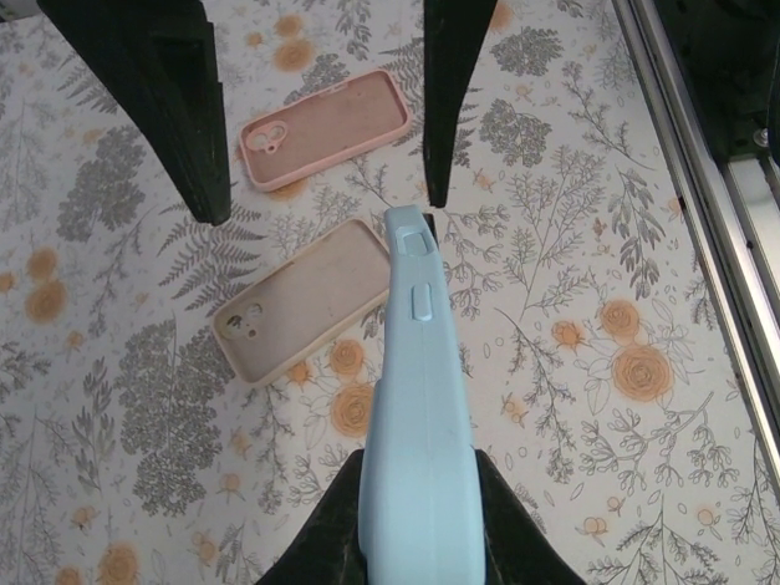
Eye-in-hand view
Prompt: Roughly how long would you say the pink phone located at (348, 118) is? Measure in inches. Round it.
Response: 6 in.

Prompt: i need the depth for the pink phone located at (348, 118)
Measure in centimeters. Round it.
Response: 49 cm.

